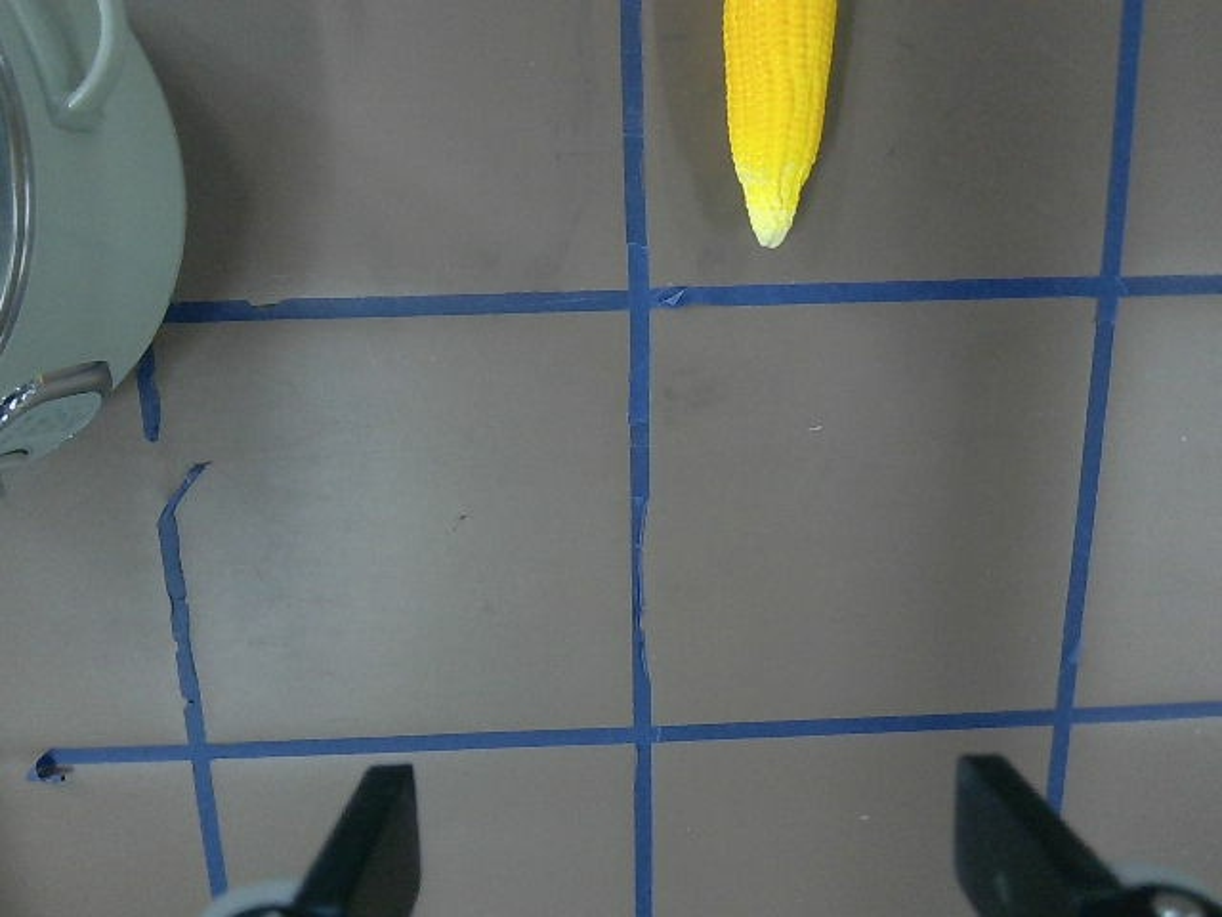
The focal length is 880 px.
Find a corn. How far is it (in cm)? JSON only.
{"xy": [778, 39], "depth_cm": 36.9}
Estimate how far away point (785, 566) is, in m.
0.471
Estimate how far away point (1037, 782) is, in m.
0.507
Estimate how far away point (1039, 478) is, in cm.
46.4
